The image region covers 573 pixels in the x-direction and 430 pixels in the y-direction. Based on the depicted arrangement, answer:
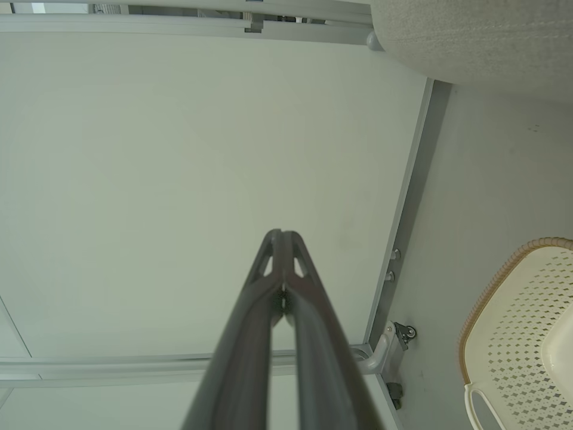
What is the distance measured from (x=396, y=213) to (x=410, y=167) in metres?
0.135

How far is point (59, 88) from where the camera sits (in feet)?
1.949

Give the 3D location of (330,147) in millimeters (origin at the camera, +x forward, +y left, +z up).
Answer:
(725, -107, 166)

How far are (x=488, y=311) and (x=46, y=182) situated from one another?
94.2 centimetres

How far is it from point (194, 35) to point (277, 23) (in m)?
0.172

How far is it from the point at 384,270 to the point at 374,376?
33.6 cm

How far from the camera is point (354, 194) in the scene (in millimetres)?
790

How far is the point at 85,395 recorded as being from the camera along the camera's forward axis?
81.9 centimetres

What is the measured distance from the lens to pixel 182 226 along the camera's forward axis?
30.53 inches

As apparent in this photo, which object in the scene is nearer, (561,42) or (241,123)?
(561,42)

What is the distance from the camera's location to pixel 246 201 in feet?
2.513

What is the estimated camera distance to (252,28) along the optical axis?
596mm

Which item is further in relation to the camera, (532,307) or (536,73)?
(532,307)

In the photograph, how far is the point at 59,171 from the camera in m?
0.668

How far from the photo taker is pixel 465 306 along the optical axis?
674 millimetres

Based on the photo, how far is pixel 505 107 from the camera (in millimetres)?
560

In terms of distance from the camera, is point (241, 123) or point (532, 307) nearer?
point (532, 307)

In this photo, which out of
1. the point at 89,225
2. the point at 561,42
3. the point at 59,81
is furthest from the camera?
the point at 89,225

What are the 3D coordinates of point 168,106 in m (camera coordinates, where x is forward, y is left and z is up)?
(0.642, 0.265, 0.243)

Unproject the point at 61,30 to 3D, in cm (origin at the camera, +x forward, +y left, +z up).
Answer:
(55.1, 45.7, 37.5)

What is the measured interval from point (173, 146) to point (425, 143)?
643 millimetres

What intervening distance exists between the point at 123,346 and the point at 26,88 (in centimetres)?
80.0

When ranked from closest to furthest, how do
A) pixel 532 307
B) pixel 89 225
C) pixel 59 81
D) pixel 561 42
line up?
pixel 561 42
pixel 532 307
pixel 59 81
pixel 89 225
